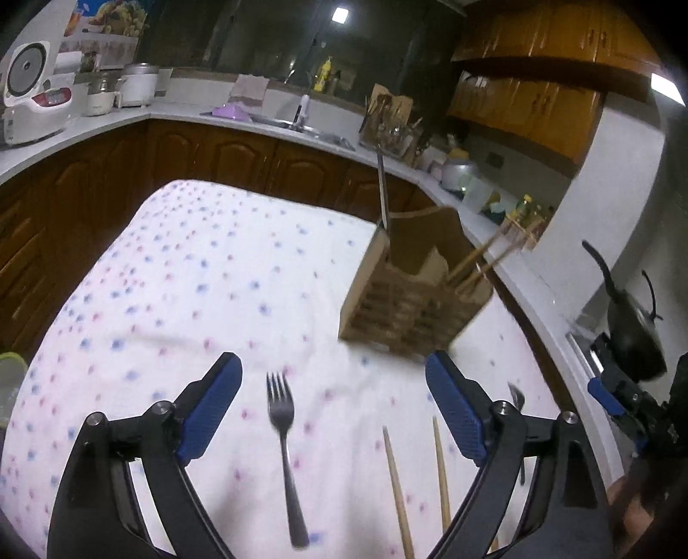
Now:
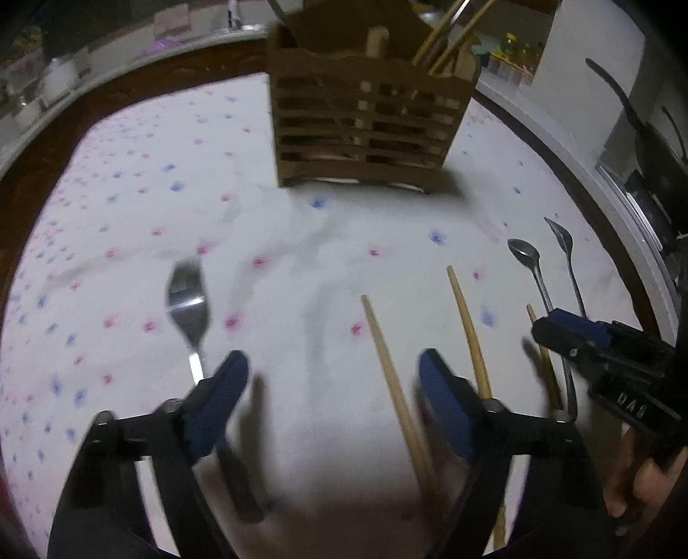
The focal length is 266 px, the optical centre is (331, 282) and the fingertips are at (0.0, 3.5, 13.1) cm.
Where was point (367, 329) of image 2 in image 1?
[383, 446]
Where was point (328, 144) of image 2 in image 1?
[382, 324]
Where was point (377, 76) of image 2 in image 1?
[429, 294]
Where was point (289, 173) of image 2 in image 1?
[350, 335]
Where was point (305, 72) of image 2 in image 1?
[390, 282]
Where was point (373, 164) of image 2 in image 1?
[403, 343]
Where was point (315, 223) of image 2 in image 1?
[361, 377]
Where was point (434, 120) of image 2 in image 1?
[450, 323]
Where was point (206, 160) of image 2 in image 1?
[285, 292]
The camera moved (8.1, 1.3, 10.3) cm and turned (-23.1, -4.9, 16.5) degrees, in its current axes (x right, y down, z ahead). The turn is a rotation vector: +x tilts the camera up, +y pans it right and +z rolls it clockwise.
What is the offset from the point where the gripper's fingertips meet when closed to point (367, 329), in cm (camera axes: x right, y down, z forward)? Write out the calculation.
Same point in image 1: (383, 446)
Lens distortion: too large to triangulate
Depth ~ 15.3 cm
Right of the camera = (x - centre x) * depth / focal length = (367 - 331) * 15.3 / 266 = 2.1 cm
Down from the camera = (y - centre y) * depth / focal length = (329 - 282) * 15.3 / 266 = 2.7 cm
From the fingertips = (right, down, depth) - fingertips = (2.1, 2.7, 15.3) - (0.0, 3.5, 13.1) = (2.1, -0.8, 2.2) cm
Would closing now pinch that exact spot? no
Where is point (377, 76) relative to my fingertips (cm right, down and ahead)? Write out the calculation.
Same point in image 1: (429, 294)
Lens distortion: large, but it mostly cancels out here
Without the rotation = (429, 294) rotated by (23.1, 4.9, -16.5) degrees = (449, 145)
Shift in x = 449 - 377 = 72 px
Pixels from centre = 449 - 331 = 118 px
Depth = (focal length * move right - pixels from centre * move ahead) / shift = (266 * 8.1 - 118 * 10.3) / 72 = (2154.6 - 1215.4) / 72 = 939.2 / 72 = 13.0 cm
Right of the camera ~ 3.0 cm
Down from the camera ~ -13.2 cm
From the fingertips = (right, down, depth) - fingertips = (3.0, -13.2, 13.0) - (0.0, 3.5, 13.1) = (3.0, -16.7, -0.1) cm
Would closing now pinch that exact spot? no
